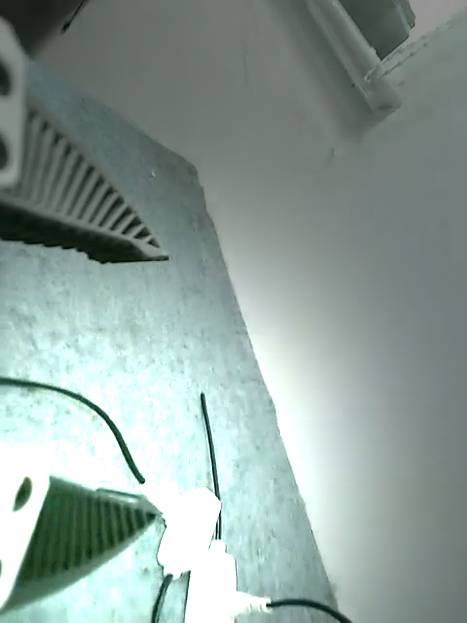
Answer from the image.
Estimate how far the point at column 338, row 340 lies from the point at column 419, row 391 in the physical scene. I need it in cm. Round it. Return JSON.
{"estimate_cm": 10}
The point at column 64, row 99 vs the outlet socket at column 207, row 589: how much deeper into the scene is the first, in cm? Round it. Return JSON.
{"estimate_cm": 18}
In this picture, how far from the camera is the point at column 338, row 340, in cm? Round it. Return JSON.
{"estimate_cm": 47}
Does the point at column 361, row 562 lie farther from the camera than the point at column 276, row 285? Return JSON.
{"estimate": false}
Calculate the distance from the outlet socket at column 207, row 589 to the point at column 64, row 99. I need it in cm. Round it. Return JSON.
{"estimate_cm": 47}
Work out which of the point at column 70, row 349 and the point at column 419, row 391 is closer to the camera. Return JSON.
{"estimate": "point at column 70, row 349"}
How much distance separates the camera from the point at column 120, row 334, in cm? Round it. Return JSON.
{"estimate_cm": 36}
